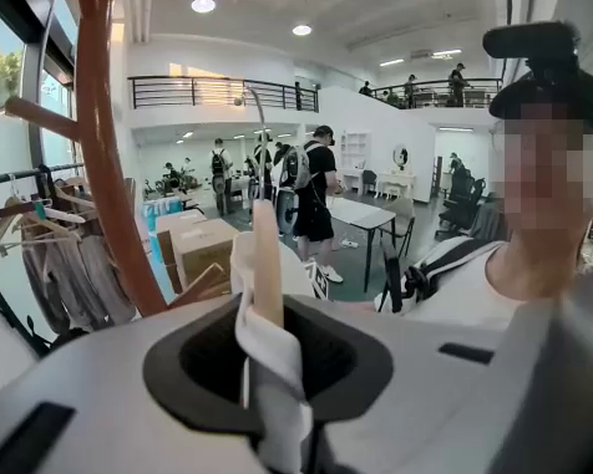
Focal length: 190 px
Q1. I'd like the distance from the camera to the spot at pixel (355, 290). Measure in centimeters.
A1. It's about 226.0 centimeters away.

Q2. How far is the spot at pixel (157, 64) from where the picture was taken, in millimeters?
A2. I'd estimate 2553 millimeters.

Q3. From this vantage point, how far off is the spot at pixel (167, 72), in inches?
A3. Looks like 110.6 inches.

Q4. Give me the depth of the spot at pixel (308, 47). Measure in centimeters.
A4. Maybe 430.6 centimeters.

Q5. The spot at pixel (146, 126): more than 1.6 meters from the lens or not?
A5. yep

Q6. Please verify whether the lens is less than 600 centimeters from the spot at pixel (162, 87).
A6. yep

